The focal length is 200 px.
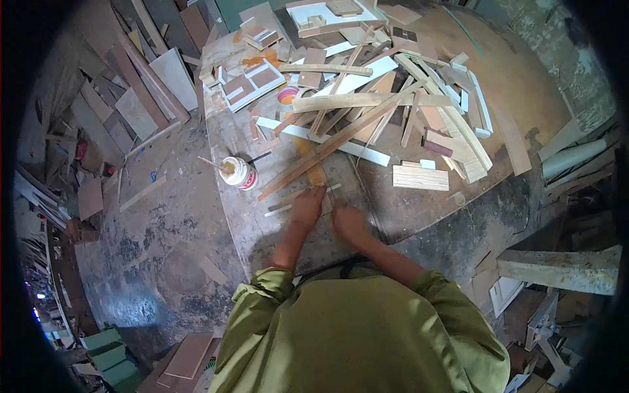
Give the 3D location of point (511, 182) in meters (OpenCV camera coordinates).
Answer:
(1.998, -0.127, 1.389)

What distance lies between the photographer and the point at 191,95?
150.2 cm

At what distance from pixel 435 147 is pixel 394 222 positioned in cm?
26.0

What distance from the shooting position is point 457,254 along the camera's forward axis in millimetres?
1376

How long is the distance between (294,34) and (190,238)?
5.694 ft

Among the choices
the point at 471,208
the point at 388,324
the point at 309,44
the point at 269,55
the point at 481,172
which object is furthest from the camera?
the point at 471,208

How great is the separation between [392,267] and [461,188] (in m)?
0.37

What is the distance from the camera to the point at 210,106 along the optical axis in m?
0.68

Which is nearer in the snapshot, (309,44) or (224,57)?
(309,44)

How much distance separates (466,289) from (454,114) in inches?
63.46

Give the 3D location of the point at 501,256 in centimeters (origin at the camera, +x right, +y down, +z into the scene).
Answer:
(192.7, 65.7, 141.7)

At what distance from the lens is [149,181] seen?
5.416 feet

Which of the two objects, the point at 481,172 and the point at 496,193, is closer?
the point at 481,172

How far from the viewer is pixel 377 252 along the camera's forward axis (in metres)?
0.45

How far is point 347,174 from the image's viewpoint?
0.63m

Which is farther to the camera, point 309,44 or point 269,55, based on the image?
point 269,55

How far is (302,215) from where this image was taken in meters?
0.48

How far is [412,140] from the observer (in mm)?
562

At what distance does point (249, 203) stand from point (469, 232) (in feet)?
5.73

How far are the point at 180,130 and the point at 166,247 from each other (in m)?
1.24

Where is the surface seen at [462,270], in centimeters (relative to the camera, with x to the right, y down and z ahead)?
(121.8, 65.0, 133.9)

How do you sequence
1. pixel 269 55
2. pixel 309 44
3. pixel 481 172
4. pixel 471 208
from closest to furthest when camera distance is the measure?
pixel 481 172, pixel 309 44, pixel 269 55, pixel 471 208

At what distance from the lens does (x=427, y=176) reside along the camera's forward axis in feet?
1.77
